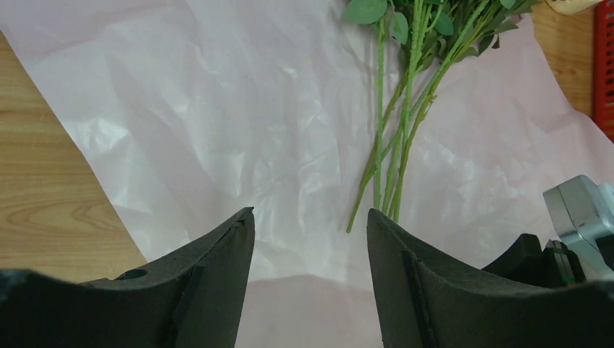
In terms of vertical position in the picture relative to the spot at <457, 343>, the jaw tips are further up.
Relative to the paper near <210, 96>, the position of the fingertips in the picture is lower.
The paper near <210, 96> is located 0.195 meters from the end effector's fingertips.
